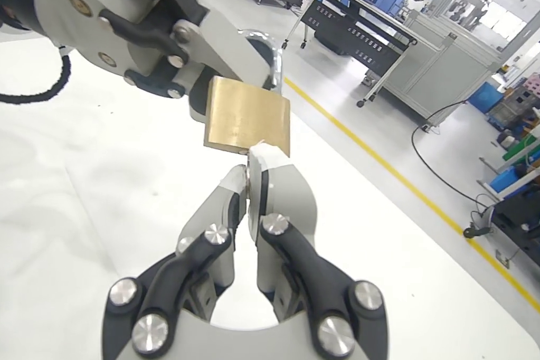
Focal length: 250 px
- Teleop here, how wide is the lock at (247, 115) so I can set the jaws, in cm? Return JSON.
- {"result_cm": 4.5}
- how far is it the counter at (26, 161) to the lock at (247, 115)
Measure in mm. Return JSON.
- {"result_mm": 302}
